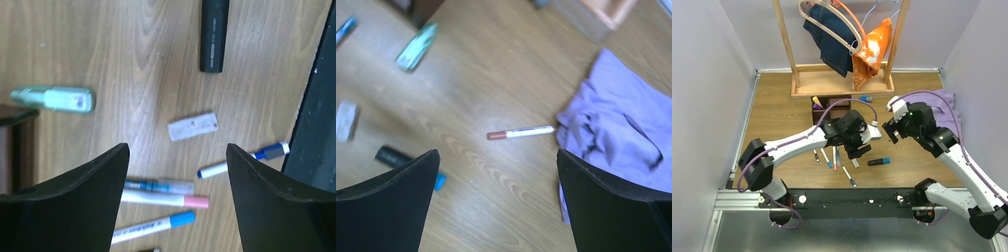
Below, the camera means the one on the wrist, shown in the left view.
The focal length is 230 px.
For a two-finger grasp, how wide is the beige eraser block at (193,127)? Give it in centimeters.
My estimate is 2.1 cm.

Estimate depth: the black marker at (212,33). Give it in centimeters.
Roughly 22.7 cm.

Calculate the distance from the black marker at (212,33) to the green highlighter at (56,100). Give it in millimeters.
Roughly 176 mm.

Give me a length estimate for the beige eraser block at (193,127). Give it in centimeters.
I make the beige eraser block at (193,127) about 5.5 cm.

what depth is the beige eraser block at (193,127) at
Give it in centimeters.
25.0 cm from the camera.

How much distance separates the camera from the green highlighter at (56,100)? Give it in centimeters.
Approximately 23.7 cm.

